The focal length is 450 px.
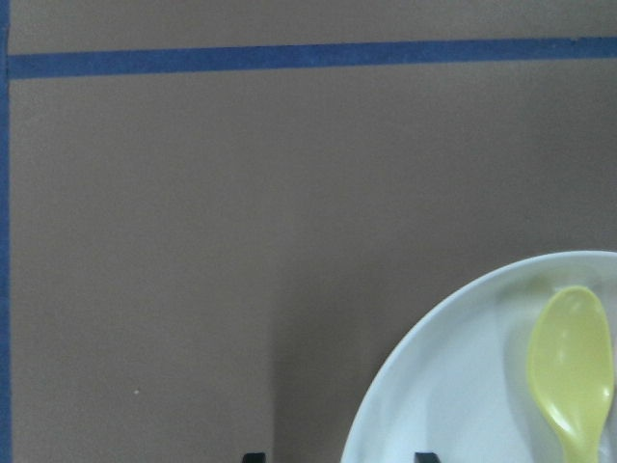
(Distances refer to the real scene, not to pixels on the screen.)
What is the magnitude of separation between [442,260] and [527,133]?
67 millimetres

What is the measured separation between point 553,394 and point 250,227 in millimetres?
136

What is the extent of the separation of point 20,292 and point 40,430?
0.170 ft

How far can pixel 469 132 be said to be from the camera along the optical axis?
18.8cm

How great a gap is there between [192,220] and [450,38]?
0.133m

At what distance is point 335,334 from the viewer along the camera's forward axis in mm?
176

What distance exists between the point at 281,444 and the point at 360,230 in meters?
0.088

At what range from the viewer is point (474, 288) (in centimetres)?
17.1

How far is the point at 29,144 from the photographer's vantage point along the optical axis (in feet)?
0.571

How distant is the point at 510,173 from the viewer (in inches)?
7.40

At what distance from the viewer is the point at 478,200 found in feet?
0.610

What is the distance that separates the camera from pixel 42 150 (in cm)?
17.4

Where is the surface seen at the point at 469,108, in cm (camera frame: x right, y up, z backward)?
(6.8, 5.3, -18.9)

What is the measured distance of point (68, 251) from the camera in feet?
0.563

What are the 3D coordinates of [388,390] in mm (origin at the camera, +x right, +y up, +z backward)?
(30, -59, -169)

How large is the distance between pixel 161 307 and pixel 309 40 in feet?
0.407

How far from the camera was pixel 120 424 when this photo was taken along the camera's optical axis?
6.59 inches

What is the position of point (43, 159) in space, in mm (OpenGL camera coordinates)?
(-103, 29, -174)
